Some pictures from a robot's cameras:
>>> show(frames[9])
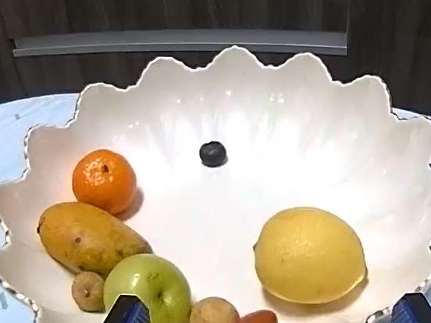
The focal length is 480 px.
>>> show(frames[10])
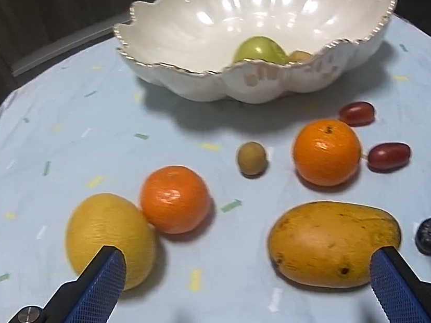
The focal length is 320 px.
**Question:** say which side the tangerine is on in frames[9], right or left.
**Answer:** left

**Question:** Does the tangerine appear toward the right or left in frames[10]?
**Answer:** right

